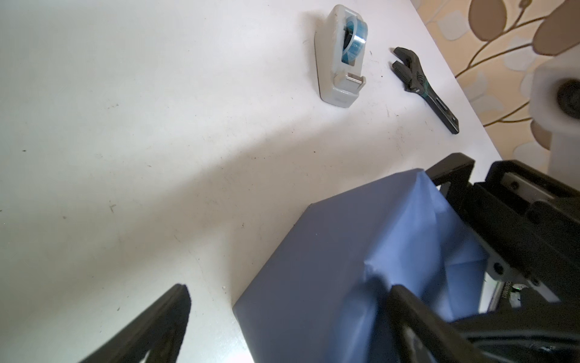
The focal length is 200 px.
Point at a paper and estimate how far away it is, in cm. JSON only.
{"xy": [313, 267], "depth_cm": 12.9}
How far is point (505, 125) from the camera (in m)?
0.496
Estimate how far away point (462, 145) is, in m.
0.415
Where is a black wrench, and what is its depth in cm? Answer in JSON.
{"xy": [423, 88], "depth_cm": 38.3}
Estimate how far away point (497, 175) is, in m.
0.157
